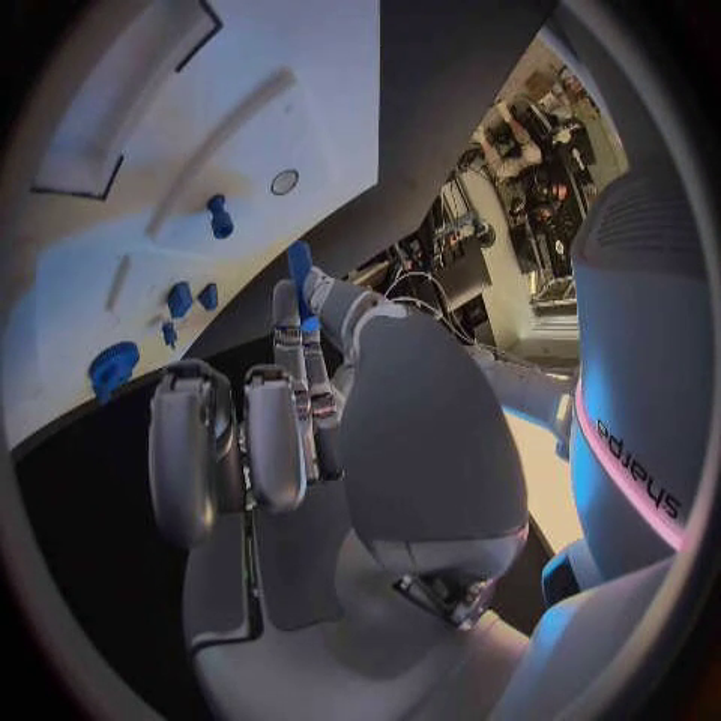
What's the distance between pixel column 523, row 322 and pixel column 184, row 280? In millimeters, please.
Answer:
The distance is about 3775 millimeters.
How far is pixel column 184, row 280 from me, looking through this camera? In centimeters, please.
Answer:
Estimated at 13.0 centimeters.
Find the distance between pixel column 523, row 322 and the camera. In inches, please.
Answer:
I'd estimate 101.2 inches.
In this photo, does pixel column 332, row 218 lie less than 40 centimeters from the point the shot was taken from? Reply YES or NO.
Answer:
YES
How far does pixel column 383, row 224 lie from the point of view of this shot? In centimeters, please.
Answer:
36.3 centimeters, roughly.
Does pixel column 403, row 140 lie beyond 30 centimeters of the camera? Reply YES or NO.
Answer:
NO
